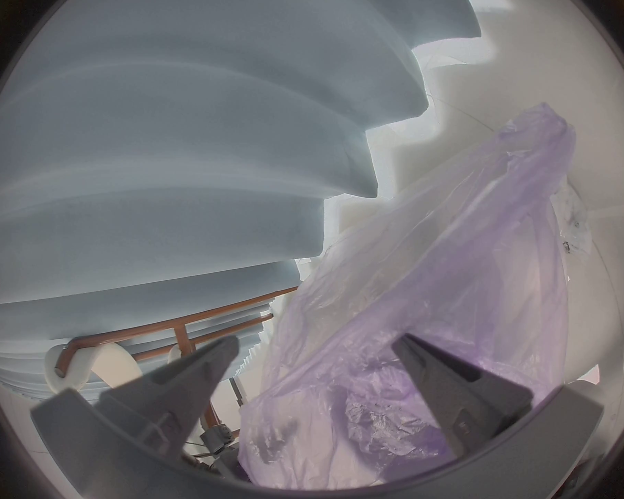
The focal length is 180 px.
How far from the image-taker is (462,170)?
0.217 meters

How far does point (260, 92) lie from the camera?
0.571ft

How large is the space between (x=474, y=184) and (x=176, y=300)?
612 mm

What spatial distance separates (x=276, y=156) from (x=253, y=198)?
14.7 cm

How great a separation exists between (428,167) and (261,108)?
0.278 meters

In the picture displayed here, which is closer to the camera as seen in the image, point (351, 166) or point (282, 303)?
point (351, 166)

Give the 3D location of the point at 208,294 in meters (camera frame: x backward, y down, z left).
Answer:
(-0.384, 0.107, 0.248)

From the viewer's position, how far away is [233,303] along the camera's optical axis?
0.422 metres

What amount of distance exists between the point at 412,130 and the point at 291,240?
33.4 cm

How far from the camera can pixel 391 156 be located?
1.014 ft

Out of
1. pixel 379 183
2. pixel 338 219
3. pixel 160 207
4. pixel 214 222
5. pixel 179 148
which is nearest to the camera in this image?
pixel 179 148

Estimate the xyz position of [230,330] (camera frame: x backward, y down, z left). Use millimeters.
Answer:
(-677, 340, 345)

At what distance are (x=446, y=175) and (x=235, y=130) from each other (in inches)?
12.21

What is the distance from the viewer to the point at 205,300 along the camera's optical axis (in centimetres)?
37.9

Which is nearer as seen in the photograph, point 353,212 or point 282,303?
point 353,212

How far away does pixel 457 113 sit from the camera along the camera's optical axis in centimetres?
19.6

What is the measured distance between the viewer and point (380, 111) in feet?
0.765

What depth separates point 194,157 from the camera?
0.431 ft

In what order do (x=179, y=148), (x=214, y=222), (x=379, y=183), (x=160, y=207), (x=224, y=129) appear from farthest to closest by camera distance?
1. (x=379, y=183)
2. (x=214, y=222)
3. (x=160, y=207)
4. (x=224, y=129)
5. (x=179, y=148)

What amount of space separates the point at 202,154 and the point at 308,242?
0.320 m

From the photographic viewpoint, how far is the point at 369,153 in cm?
30.9

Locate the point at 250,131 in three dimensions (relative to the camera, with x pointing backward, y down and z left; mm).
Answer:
(-168, -129, 67)
